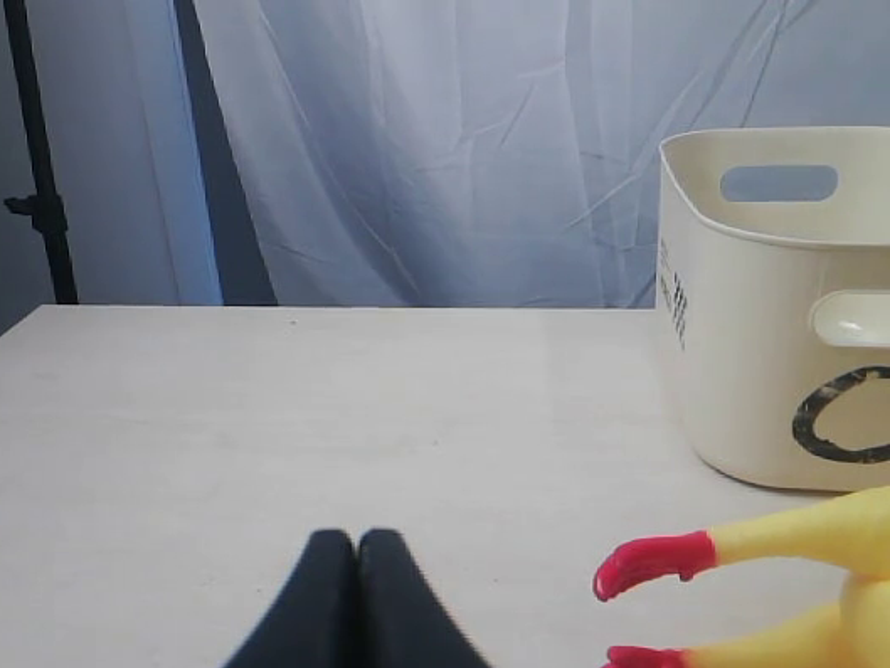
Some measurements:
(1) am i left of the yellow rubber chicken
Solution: Yes
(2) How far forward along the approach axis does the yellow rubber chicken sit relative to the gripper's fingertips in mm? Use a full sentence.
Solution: Along the tool axis, the yellow rubber chicken sits beyond the tool tip by 159 mm.
